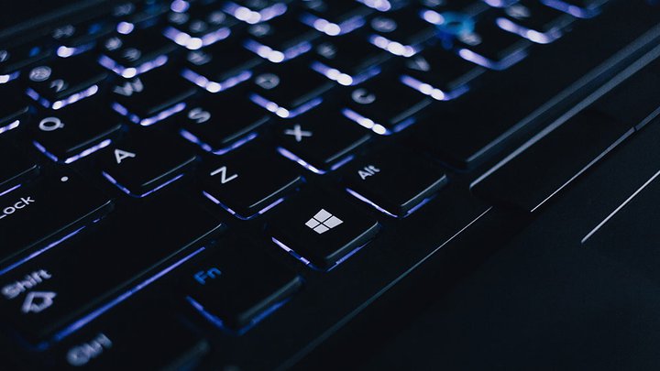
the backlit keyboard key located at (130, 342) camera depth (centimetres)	15.6
